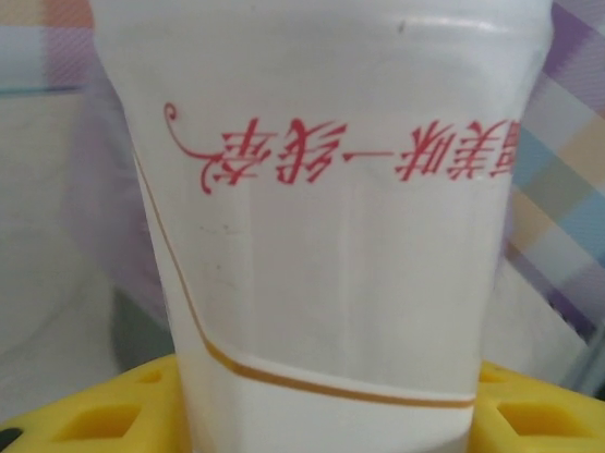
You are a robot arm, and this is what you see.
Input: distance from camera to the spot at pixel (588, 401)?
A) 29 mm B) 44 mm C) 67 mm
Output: C
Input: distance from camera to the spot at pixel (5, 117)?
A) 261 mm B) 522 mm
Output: B
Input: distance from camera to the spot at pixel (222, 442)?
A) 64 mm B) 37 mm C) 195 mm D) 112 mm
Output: A
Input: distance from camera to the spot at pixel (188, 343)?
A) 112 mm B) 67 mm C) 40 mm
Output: B
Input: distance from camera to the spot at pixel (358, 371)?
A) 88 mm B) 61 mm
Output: B
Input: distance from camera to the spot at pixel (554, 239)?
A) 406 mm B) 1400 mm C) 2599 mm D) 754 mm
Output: D
